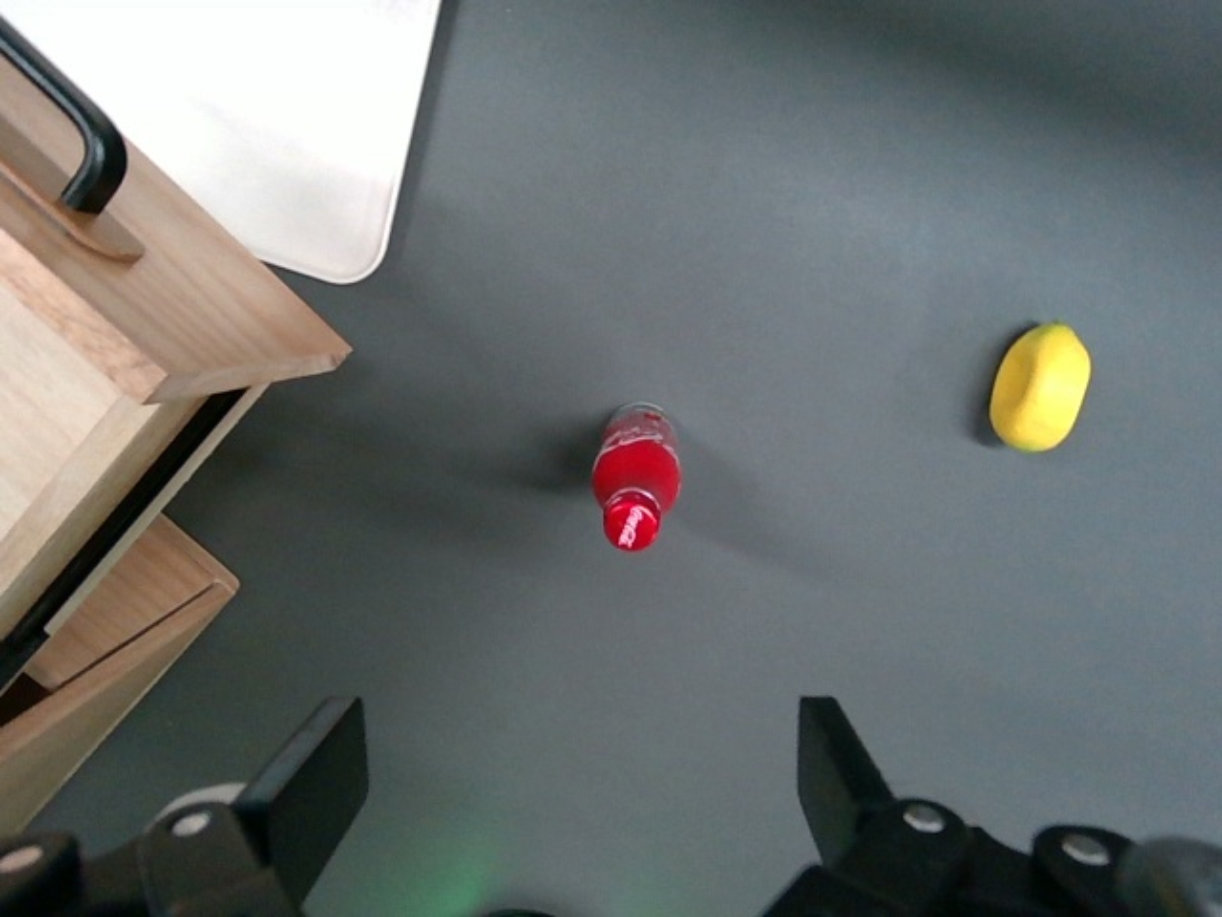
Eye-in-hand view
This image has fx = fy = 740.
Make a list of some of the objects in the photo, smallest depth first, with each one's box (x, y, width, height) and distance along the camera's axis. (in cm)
wooden drawer cabinet: [0, 59, 349, 648]; 23.7 cm
red soda bottle: [592, 403, 90, 147]; 39.8 cm
yellow lemon: [989, 323, 101, 128]; 47.3 cm
white tray: [4, 0, 437, 283]; 50.0 cm

